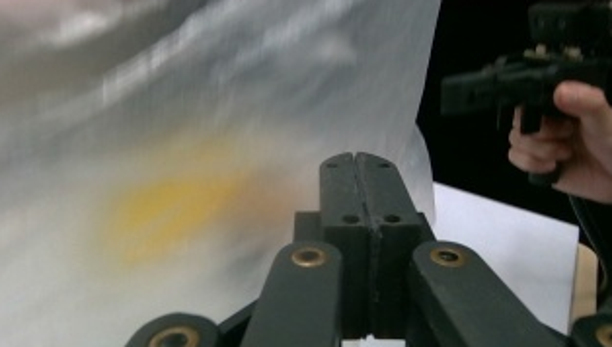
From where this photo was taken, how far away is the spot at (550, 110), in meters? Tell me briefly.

The spot at (550, 110) appears at a camera distance of 0.34 m.

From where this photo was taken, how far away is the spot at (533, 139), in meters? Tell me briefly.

The spot at (533, 139) appears at a camera distance of 0.35 m.

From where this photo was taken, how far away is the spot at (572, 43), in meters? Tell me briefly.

The spot at (572, 43) appears at a camera distance of 0.33 m.

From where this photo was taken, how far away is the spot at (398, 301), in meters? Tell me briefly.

The spot at (398, 301) appears at a camera distance of 0.08 m.

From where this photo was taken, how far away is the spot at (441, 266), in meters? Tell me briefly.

The spot at (441, 266) appears at a camera distance of 0.07 m.

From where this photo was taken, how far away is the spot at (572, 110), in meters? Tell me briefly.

The spot at (572, 110) appears at a camera distance of 0.31 m.

